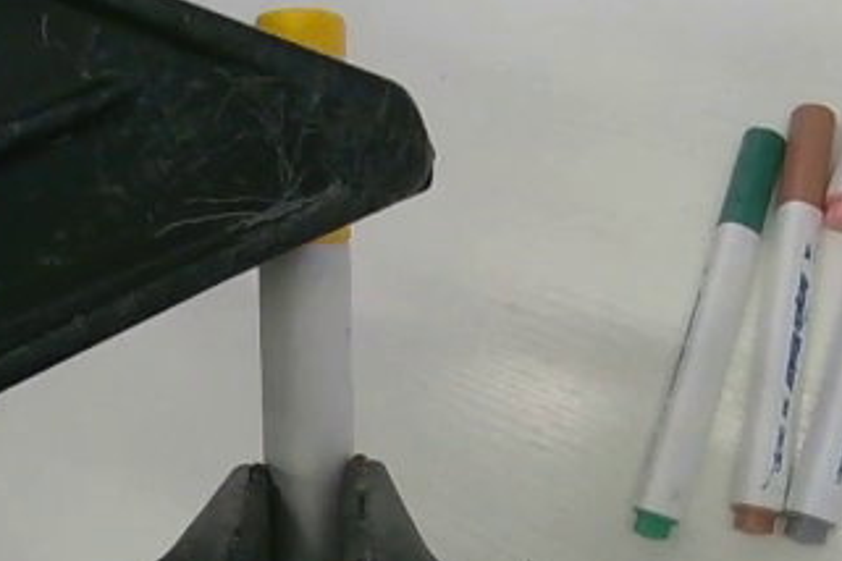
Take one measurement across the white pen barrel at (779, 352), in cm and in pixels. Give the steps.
Actual size ~ 8.5 cm
Edge pixels: (757, 508), (800, 204)
Size in pixels = sqrt((800 - 757)**2 + (508 - 204)**2) = 307 px
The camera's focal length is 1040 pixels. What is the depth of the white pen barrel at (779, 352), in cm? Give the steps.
Depth = focal length * actual size / size in pixels = 1040 * 8.5 / 307 = 28.8 cm
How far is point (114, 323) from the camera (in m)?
0.117
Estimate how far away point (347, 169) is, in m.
0.121
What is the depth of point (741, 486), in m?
0.278
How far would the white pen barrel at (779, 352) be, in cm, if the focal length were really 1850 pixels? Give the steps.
Depth = focal length * actual size / size in pixels = 1850 * 8.5 / 307 = 51.2 cm
